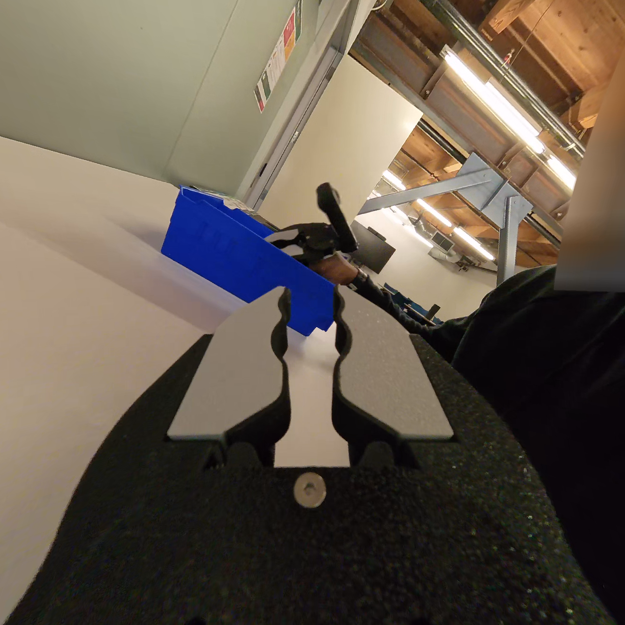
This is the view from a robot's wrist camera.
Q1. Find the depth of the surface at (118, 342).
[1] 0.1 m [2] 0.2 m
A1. [2] 0.2 m

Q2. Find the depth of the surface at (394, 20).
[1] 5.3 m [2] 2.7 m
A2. [2] 2.7 m

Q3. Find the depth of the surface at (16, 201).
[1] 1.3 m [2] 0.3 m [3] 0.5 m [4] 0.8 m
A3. [2] 0.3 m

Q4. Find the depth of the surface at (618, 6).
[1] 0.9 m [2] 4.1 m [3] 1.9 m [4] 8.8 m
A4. [3] 1.9 m

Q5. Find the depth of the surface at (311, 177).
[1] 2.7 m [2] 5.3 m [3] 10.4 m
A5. [1] 2.7 m

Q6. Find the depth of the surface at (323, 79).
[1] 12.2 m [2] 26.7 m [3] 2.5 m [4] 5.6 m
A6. [3] 2.5 m

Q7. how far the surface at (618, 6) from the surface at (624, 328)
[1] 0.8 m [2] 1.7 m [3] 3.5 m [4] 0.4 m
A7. [3] 3.5 m

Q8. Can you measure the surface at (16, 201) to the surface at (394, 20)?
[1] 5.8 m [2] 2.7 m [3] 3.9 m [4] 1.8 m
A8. [3] 3.9 m

